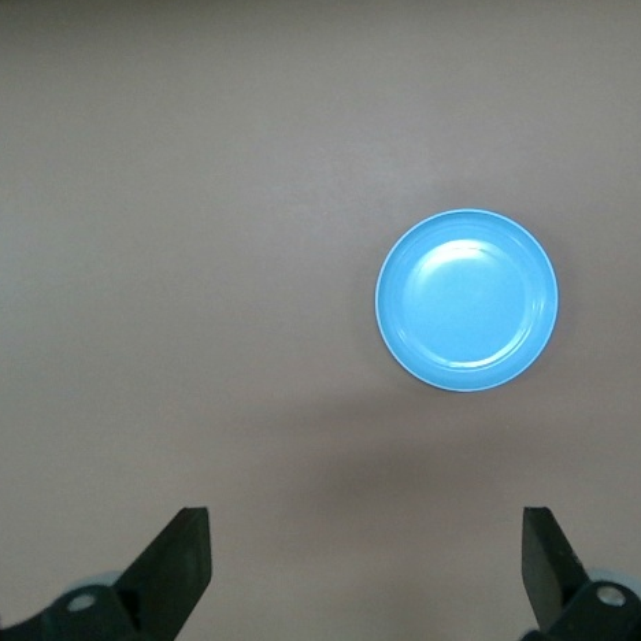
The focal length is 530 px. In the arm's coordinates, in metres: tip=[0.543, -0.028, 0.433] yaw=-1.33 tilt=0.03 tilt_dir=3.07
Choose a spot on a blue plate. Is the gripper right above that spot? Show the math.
Blue plate: pixel (466, 299)
Where the gripper would land: (396, 329)
Gap right in the image ≈ 0.078 m
Gap up in the image ≈ 0.030 m
Image right, in the arm's axes = (cos(yaw), sin(yaw)) = (cos(-1.33), sin(-1.33)) = (0.238, -0.971)
Image up, in the arm's axes = (-sin(yaw), cos(yaw)) = (0.971, 0.238)
Move = gap right * image right + gap up * image up = 0.078 * (0.238, -0.971) + 0.030 * (0.971, 0.238) = (0.048, -0.069) m
New position = tip + move = (0.543, -0.028) + (0.048, -0.069) = (0.591, -0.097) m
Distance to move = sqrt(0.048^2 + (-0.069)^2) = 0.084 m
Lined up (within 0.02 m)? 0.084 >= 0.02, so no
